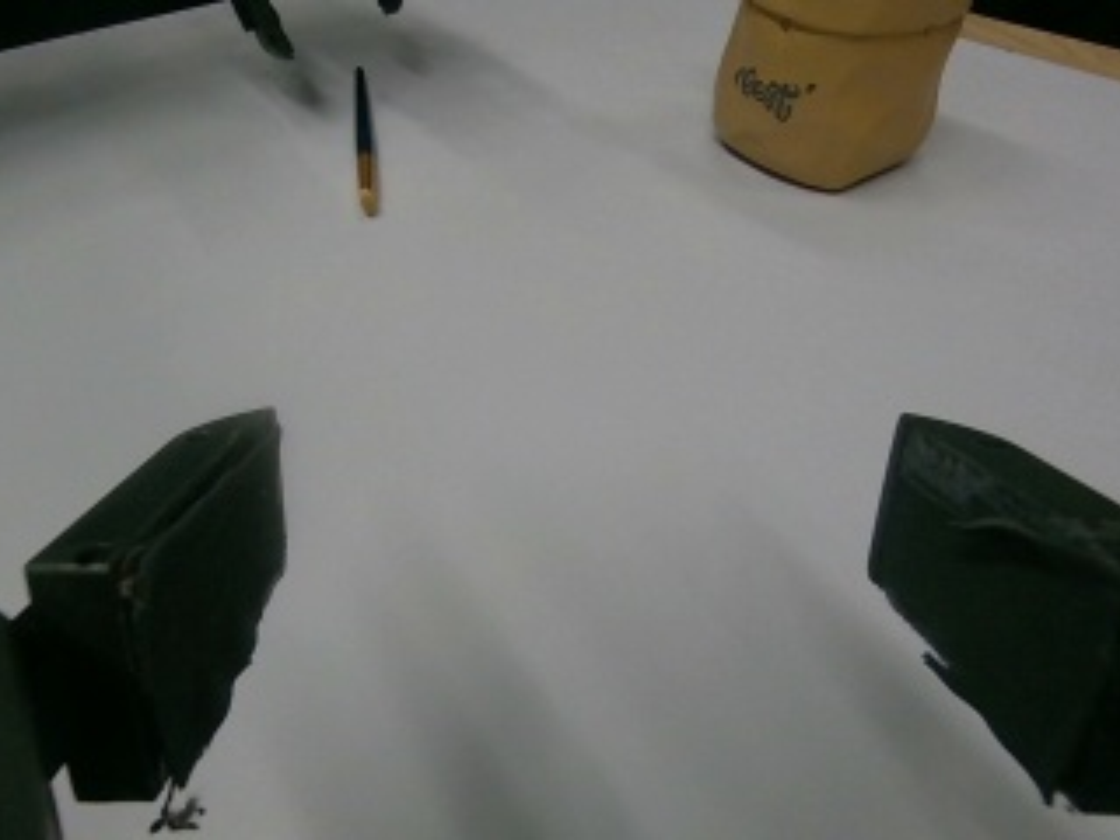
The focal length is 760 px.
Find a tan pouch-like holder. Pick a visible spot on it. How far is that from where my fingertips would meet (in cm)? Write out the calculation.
Where the fingertips would meet: at (562, 463), depth ≈ 11.2 cm
Tan pouch-like holder: at (831, 61), depth ≈ 26.3 cm
Forward = object depth − fingertip depth = 26.3 − 11.2 = 15.1 cm
Right of the fingertips ≈ 10.5 cm
Down from the fingertips ≈ -13.1 cm
Straight-line distance = √(forward² + right² + down²) = √(15.1² + 10.5² + (-13.1)²) = 22.6 cm
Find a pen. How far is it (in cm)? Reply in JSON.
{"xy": [362, 92], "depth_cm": 38.2}
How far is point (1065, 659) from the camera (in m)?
0.07
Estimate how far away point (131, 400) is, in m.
0.24
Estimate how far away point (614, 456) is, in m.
0.21
